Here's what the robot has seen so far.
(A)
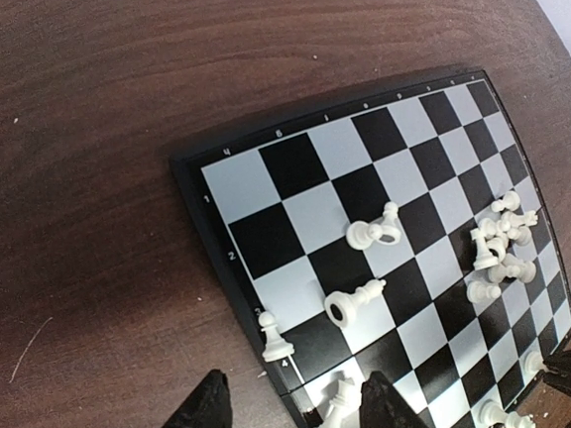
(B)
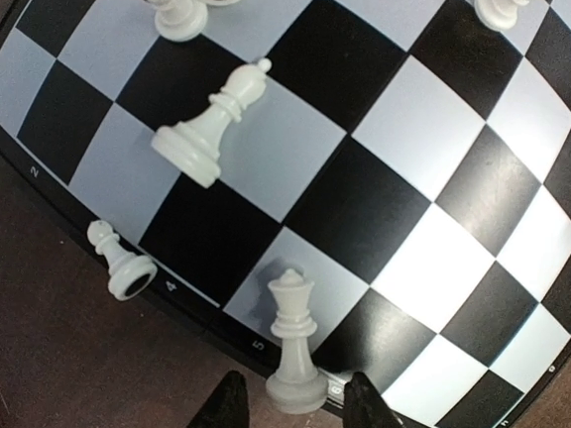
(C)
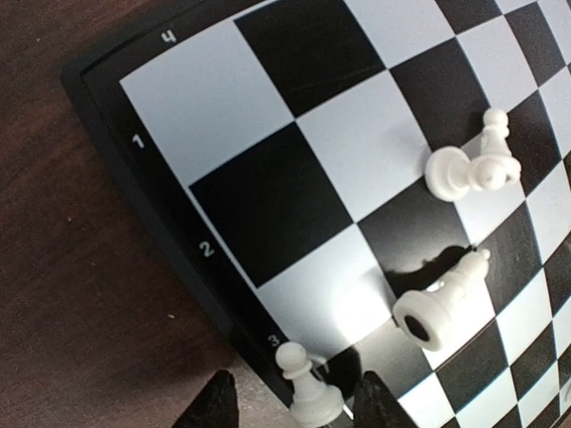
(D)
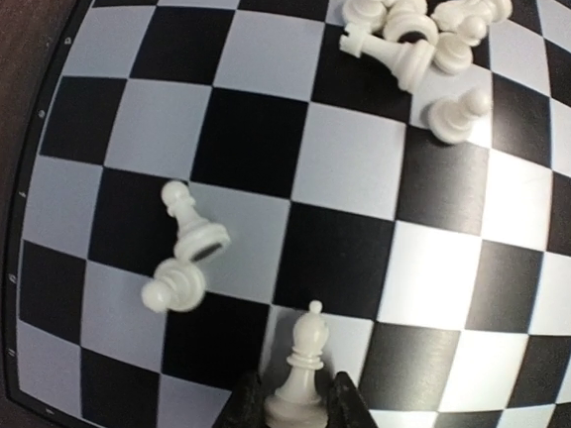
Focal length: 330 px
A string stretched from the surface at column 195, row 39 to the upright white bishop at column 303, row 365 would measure 109 mm.
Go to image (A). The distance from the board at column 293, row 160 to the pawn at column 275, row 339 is 96 mm.
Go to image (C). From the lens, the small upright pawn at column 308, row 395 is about 82 mm away.
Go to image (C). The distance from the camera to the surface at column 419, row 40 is 87 mm.
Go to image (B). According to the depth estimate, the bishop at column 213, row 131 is 80 mm from the camera.
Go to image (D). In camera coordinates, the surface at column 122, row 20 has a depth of 102 mm.
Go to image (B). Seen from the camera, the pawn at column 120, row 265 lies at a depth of 86 mm.
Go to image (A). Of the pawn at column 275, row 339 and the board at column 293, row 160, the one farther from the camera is the board.
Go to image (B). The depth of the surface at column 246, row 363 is 102 mm.
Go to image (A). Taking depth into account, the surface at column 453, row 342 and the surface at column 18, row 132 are 313 mm apart.
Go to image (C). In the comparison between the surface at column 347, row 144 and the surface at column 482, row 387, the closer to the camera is the surface at column 347, row 144.
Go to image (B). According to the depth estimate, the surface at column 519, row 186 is 92 mm from the camera.
